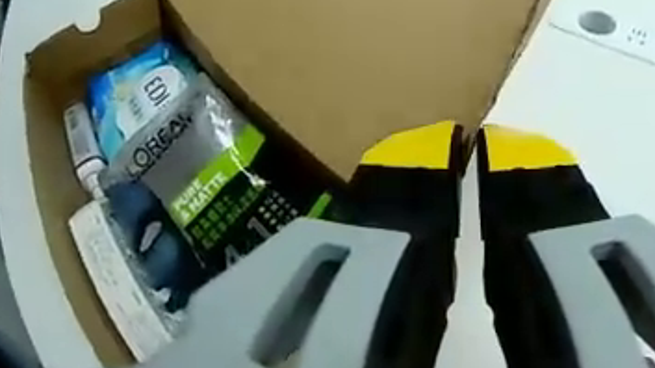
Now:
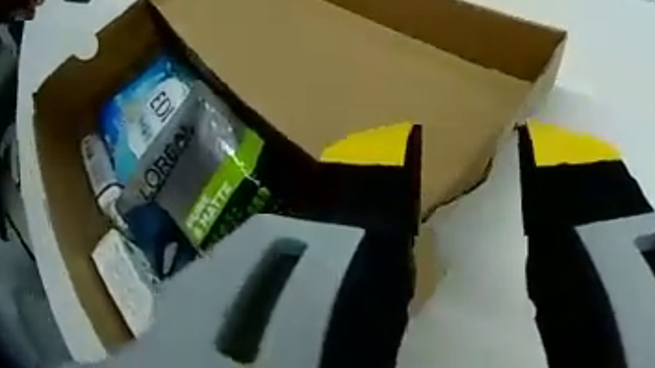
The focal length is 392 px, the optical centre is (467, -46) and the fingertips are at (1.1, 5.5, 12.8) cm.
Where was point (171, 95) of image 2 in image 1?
[168, 82]
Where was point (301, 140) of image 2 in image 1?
[306, 140]
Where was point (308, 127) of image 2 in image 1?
[316, 130]
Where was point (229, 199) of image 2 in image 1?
[222, 188]
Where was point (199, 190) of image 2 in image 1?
[191, 176]
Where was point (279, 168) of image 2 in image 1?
[276, 164]
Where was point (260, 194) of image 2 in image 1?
[255, 186]
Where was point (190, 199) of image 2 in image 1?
[180, 183]
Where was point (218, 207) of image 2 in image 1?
[209, 194]
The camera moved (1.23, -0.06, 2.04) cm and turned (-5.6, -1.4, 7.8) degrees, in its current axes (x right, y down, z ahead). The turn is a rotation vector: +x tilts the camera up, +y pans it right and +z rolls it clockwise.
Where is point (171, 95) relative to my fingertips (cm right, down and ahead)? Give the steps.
Same point in image 1: (168, 82)
Lens distortion: too large to triangulate
Depth: about 21.7 cm
Right of the camera: about -22.1 cm
Down from the camera: about 10.5 cm
From the fingertips = (right, down, depth) - fingertips = (-22.1, 10.5, 21.7) - (1.1, 5.5, 12.8) = (-23.2, 5.0, 8.9) cm
Between the fingers? no
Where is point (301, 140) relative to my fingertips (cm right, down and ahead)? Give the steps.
Same point in image 1: (306, 140)
Lens distortion: too large to triangulate
Depth: about 14.3 cm
Right of the camera: about -7.1 cm
Down from the camera: about 7.9 cm
From the fingertips = (right, down, depth) - fingertips = (-7.1, 7.9, 14.3) - (1.1, 5.5, 12.8) = (-8.2, 2.4, 1.5) cm
Between the fingers? no
